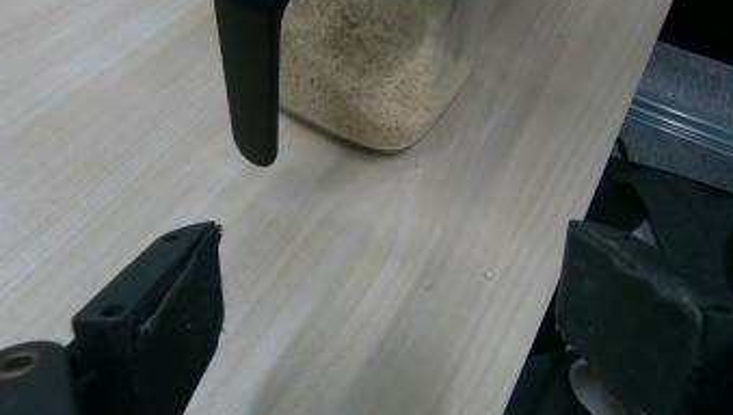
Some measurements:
> Depth of point x=360, y=148 from the viewer?
I'd estimate 17.7cm.
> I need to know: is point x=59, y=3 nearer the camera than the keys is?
I'd need a view that shows the keys, and this one doesn't.
